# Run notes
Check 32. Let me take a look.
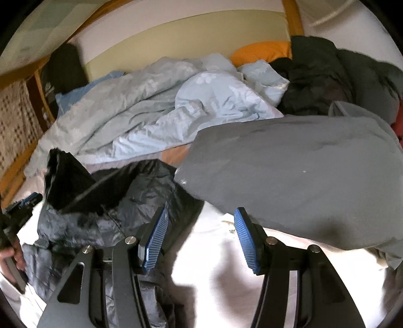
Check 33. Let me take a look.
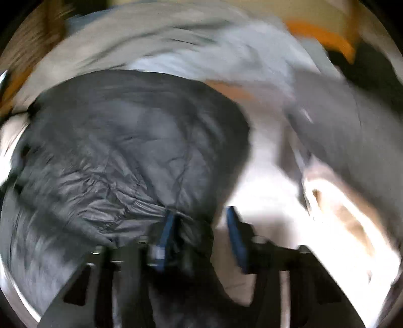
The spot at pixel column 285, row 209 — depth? The camera is 14.6 cm from the spot at pixel column 285, row 209.
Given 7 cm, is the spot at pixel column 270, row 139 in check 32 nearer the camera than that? no
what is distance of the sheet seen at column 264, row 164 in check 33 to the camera I'd estimate 18.3 cm.
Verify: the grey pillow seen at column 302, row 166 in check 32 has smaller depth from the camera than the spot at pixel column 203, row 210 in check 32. yes
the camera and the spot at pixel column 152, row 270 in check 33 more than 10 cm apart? no
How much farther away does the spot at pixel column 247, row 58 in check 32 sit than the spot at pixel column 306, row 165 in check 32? Just about 48.8 cm.
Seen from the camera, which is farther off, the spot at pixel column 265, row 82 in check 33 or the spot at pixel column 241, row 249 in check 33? My answer is the spot at pixel column 265, row 82 in check 33.
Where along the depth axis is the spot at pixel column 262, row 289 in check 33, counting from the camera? Close to 4.5 cm.
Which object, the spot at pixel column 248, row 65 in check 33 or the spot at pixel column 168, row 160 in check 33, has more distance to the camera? Probably the spot at pixel column 248, row 65 in check 33.
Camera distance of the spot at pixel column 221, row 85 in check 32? Approximately 43.9 cm.
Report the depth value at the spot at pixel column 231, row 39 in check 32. About 66.8 cm.
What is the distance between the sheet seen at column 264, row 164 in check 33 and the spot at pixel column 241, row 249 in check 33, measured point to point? About 13.4 cm, straight-line.
